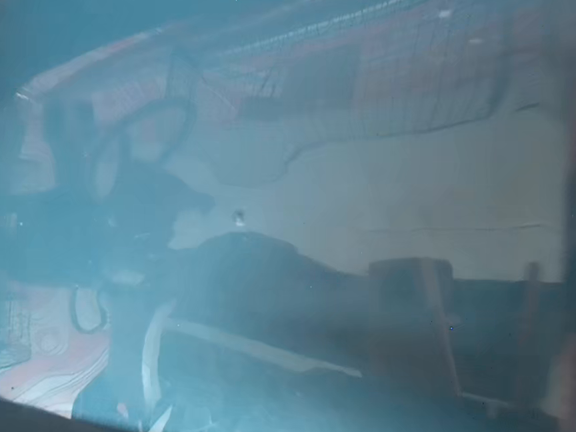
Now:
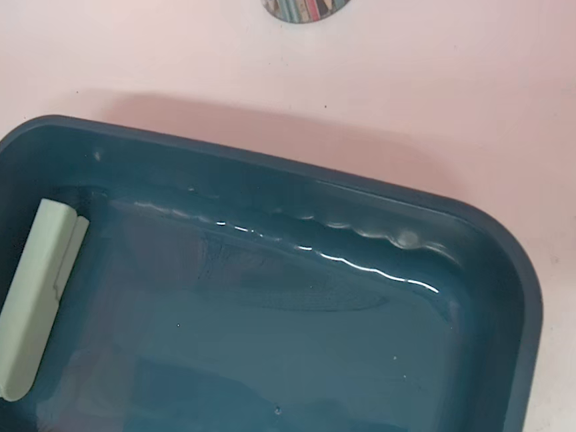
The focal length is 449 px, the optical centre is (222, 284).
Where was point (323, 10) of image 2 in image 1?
out of view
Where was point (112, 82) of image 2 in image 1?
out of view
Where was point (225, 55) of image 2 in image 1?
out of view
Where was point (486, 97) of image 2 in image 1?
out of view
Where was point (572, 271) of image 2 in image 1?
out of view
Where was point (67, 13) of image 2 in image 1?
out of view
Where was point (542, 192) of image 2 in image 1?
out of view
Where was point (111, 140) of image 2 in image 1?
out of view
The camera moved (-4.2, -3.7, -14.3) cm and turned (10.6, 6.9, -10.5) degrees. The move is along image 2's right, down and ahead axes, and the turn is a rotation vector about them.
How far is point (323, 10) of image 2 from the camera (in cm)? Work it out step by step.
Match in image 1: out of view, so can't triangulate
Estimated depth ≈ 35.0 cm
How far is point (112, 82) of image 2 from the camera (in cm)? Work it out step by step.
Match in image 1: out of view, so can't triangulate
Estimated depth ≈ 40.0 cm
